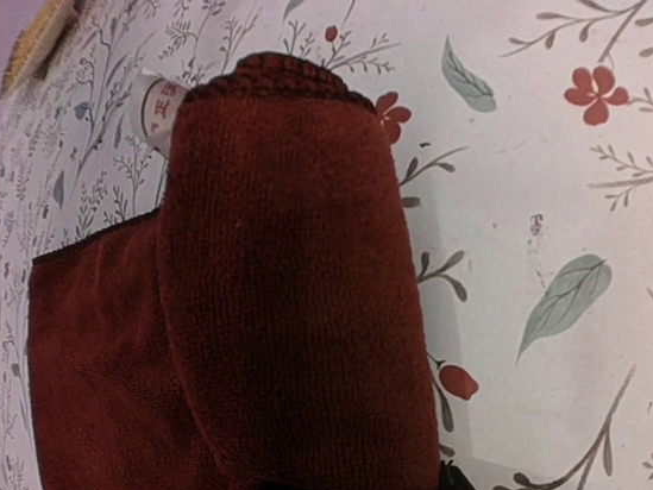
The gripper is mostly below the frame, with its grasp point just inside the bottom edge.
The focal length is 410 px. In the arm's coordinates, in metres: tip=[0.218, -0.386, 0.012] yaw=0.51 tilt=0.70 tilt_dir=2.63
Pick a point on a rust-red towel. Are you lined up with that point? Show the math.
Rust-red towel: pixel (272, 256)
Spot straight below the gripper: (368, 484)
Gap right in the picture ≈ -0.008 m
Gap up in the picture ≈ 0.053 m
Picture right, in the arm's axes = (cos(yaw), sin(yaw)) = (cos(0.51), sin(0.51)) = (0.873, 0.488)
Picture up, in the arm's axes = (-sin(yaw), cos(yaw)) = (-0.488, 0.873)
Move = gap right × picture right + gap up × picture up = -0.008 × (0.873, 0.488) + 0.053 × (-0.488, 0.873) = (-0.033, 0.042) m
New position = tip + move = (0.218, -0.386) + (-0.033, 0.042) = (0.185, -0.344) m
Distance to move = √((-0.033)² + 0.042²) = 0.053 m
Lined up (within 0.02 m)? 0.053 ≥ 0.02, so no
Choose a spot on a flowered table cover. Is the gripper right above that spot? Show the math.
Flowered table cover: pixel (569, 136)
Spot straight below the gripper: (368, 484)
Gap right in the picture ≈ 0.054 m
Gap up in the picture ≈ 0.088 m
Picture right, in the arm's axes = (cos(yaw), sin(yaw)) = (cos(0.51), sin(0.51)) = (0.873, 0.488)
Picture up, in the arm's axes = (-sin(yaw), cos(yaw)) = (-0.488, 0.873)
Move = gap right × picture right + gap up × picture up = 0.054 × (0.873, 0.488) + 0.088 × (-0.488, 0.873) = (0.004, 0.103) m
New position = tip + move = (0.218, -0.386) + (0.004, 0.103) = (0.222, -0.283) m
Distance to move = √(0.004² + 0.103²) = 0.103 m
Lined up (within 0.02 m)? 0.103 ≥ 0.02, so no
